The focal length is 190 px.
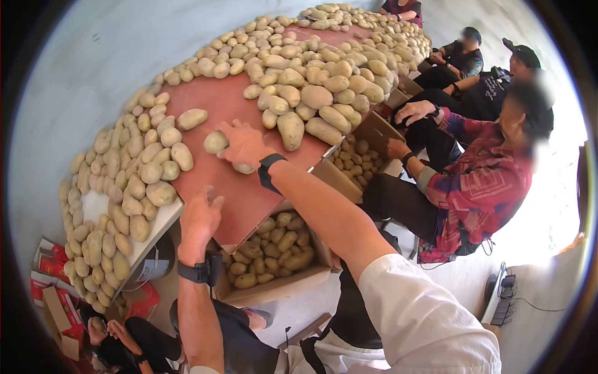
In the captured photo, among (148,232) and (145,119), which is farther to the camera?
(145,119)

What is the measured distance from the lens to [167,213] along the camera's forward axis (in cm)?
42.3

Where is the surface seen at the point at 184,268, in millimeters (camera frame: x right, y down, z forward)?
(-194, 134, 261)

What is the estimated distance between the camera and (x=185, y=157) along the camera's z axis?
1.440 feet

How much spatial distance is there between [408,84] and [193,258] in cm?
162.8

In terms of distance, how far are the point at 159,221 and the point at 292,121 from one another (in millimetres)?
451

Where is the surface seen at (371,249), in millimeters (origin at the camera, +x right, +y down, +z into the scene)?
(94, 79, 231)

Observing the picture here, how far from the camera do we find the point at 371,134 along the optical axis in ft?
3.336

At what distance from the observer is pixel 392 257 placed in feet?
0.680

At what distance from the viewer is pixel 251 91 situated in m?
0.544

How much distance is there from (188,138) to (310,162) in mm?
382

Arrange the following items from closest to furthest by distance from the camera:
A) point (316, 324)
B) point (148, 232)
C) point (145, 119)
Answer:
1. point (148, 232)
2. point (145, 119)
3. point (316, 324)

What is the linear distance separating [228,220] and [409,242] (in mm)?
916

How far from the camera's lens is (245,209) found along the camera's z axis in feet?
1.483

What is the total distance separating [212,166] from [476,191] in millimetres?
719

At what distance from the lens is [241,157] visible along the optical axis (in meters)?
0.393

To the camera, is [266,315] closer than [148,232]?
No

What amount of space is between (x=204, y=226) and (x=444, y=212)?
69.7 centimetres

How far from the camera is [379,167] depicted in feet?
3.226

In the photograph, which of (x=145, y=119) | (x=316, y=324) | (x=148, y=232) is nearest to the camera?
(x=148, y=232)

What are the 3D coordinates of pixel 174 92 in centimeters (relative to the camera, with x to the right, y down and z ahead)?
(-49.7, -38.4, 57.1)

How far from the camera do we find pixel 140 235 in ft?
1.184
